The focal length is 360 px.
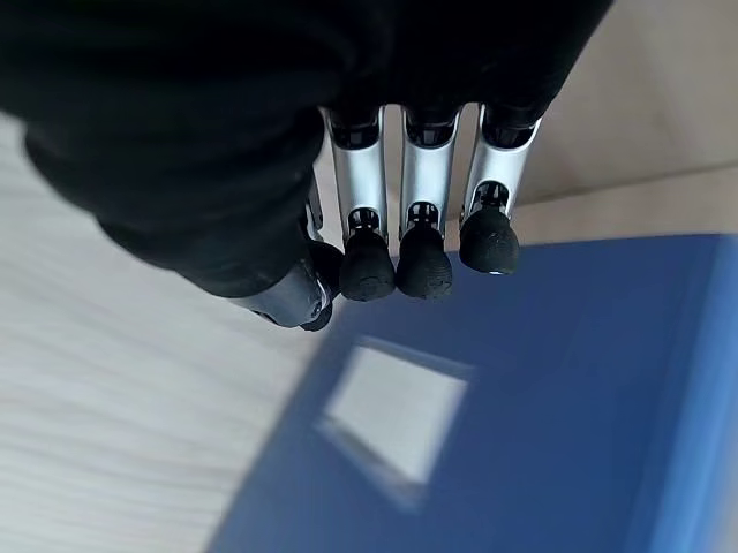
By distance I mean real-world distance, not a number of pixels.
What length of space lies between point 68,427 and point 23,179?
149 millimetres

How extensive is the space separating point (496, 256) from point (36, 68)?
10.8 centimetres

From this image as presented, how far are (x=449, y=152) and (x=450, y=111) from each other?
0.86 inches

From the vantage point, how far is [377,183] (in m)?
0.117

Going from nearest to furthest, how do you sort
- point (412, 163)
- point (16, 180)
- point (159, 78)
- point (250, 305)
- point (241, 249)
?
point (159, 78) → point (241, 249) → point (250, 305) → point (412, 163) → point (16, 180)

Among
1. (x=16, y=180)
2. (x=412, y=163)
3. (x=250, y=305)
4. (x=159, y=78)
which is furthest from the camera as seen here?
(x=16, y=180)

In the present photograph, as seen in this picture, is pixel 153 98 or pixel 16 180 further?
pixel 16 180

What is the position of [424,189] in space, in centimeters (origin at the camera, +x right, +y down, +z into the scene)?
(2.4, -3.4, 11.7)

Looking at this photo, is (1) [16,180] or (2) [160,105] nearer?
(2) [160,105]

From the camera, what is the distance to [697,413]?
150 millimetres

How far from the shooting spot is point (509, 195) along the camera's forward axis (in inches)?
4.69

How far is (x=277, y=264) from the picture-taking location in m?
0.076

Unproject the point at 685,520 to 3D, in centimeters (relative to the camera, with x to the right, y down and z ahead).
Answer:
(13.0, 8.8, 13.7)

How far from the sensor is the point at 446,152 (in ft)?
0.367

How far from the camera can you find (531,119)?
9.8 centimetres

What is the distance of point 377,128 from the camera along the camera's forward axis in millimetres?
105

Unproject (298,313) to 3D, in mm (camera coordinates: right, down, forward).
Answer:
(-14, 6, 100)

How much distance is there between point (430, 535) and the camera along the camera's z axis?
0.640 ft

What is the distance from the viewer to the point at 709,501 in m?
0.136

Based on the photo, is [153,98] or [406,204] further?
[406,204]

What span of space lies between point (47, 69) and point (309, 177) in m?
0.038

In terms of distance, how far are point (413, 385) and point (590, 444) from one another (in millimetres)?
108
